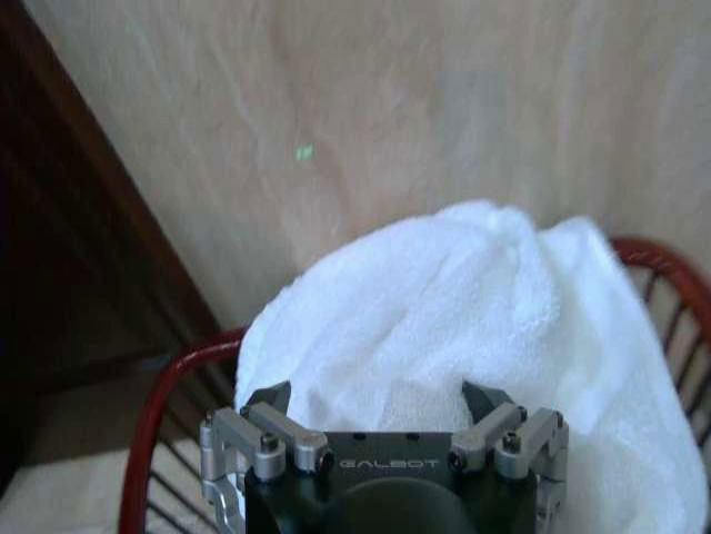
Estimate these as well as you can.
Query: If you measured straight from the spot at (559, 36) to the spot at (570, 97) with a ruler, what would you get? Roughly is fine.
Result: 3 cm
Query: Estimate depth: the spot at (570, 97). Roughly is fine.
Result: 23 cm
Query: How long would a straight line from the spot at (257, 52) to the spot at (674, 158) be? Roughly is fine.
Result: 28 cm
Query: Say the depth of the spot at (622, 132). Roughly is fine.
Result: 23 cm
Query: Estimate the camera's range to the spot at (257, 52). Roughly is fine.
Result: 22 cm
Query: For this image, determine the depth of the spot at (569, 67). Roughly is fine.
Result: 22 cm
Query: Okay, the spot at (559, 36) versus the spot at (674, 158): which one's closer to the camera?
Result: the spot at (559, 36)
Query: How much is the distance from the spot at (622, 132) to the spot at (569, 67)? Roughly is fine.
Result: 5 cm
